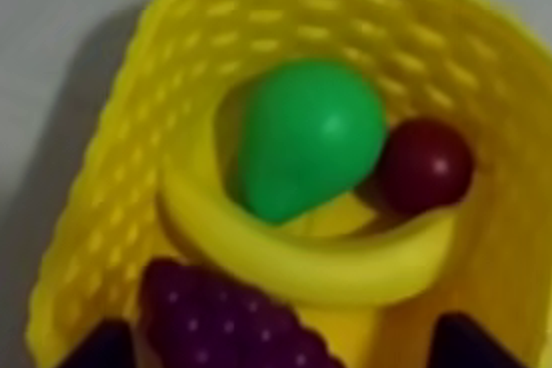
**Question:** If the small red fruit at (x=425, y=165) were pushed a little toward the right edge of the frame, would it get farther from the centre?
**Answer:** yes

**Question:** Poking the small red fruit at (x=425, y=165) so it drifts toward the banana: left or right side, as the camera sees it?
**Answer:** right

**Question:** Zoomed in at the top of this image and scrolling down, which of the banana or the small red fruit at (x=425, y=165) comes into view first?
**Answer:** the small red fruit

